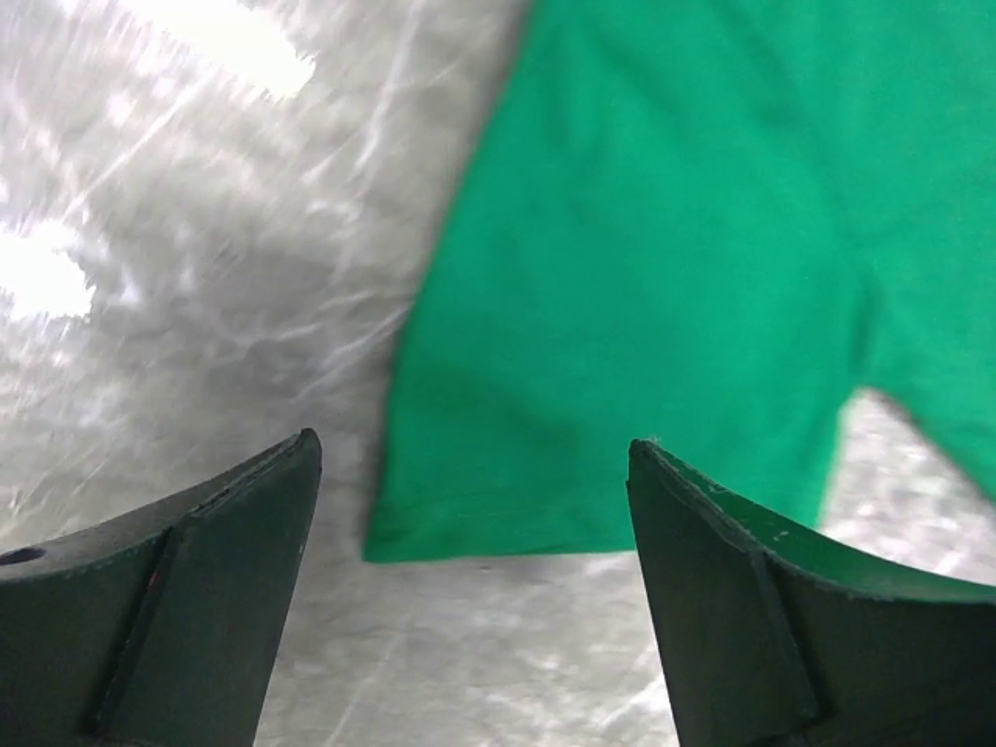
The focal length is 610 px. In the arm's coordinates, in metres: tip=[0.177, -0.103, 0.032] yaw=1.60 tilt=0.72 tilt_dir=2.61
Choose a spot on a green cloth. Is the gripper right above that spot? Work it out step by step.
Green cloth: at (721, 226)
Going straight down, the gripper lands at: (441, 421)
Error right in the picture: about 0.089 m
Error up in the picture: about 0.051 m
Picture right, in the arm's axes = (cos(yaw), sin(yaw)) = (cos(1.60), sin(1.60)) = (-0.029, 1.000)
Picture up, in the arm's axes = (-sin(yaw), cos(yaw)) = (-1.000, -0.029)
Move = error right * picture right + error up * picture up = 0.089 * (-0.029, 1.000) + 0.051 * (-1.000, -0.029) = (-0.054, 0.088) m
Target = tip + move = (0.177, -0.103) + (-0.054, 0.088) = (0.123, -0.015) m
Distance to move = sqrt((-0.054)^2 + 0.088^2) = 0.103 m
Lined up (within 0.02 m)? 0.103 >= 0.02, so no
